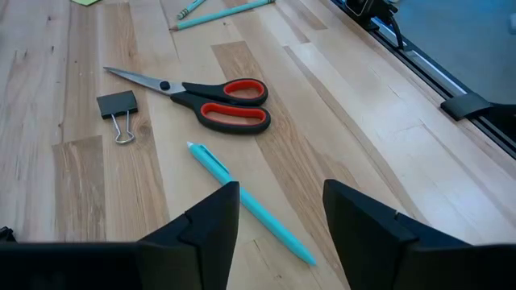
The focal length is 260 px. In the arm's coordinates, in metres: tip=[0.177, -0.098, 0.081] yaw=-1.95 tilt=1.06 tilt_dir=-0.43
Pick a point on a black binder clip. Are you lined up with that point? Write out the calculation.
Black binder clip: pixel (117, 106)
Going straight down, the gripper lands at: (261, 262)
Gap right in the picture ≈ -0.140 m
Gap up in the picture ≈ 0.134 m
Picture right, in the arm's axes = (cos(yaw), sin(yaw)) = (cos(-1.95), sin(-1.95)) = (-0.370, -0.929)
Picture up, in the arm's axes = (-sin(yaw), cos(yaw)) = (0.929, -0.370)
Move = gap right × picture right + gap up × picture up = -0.140 × (-0.370, -0.929) + 0.134 × (0.929, -0.370) = (0.176, 0.080) m
New position = tip + move = (0.177, -0.098) + (0.176, 0.080) = (0.353, -0.018) m
Distance to move = √(0.176² + 0.080²) = 0.193 m
Lined up (within 0.02 m)? 0.193 ≥ 0.02, so no
